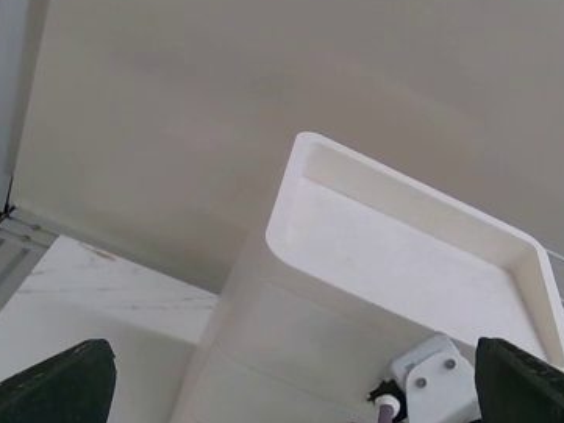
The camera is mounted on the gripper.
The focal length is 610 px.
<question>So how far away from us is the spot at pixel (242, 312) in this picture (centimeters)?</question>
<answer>43.6 cm</answer>
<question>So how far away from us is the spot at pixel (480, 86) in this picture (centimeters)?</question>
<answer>66.9 cm</answer>
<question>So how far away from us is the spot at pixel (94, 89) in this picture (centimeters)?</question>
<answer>71.3 cm</answer>
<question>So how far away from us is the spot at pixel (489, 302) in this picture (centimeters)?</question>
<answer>51.6 cm</answer>
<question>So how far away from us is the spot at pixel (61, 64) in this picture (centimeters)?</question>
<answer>70.5 cm</answer>
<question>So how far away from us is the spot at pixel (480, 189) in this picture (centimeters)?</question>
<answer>71.8 cm</answer>
